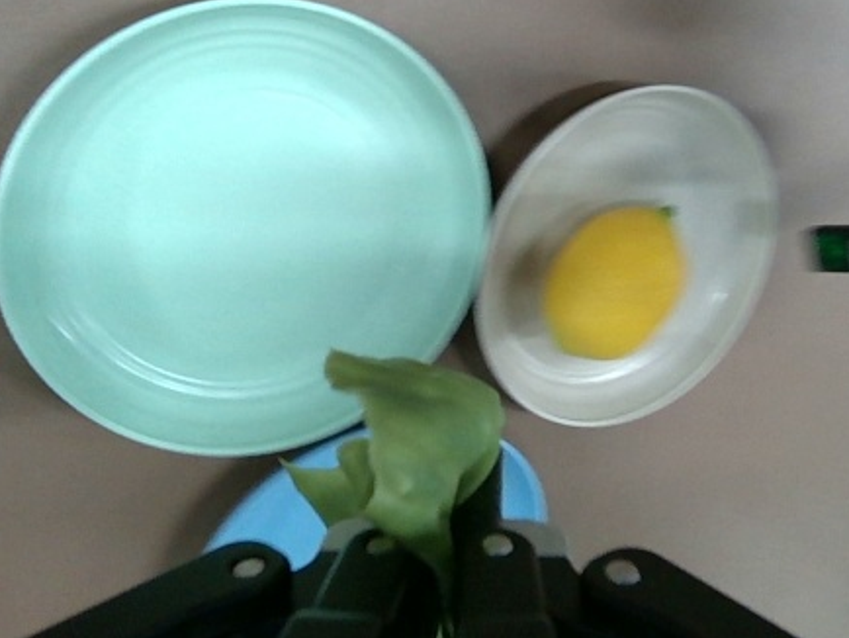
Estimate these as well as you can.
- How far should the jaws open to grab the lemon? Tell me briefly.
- I'd say 0.075 metres.
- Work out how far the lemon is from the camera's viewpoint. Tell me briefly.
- Around 0.370 metres.
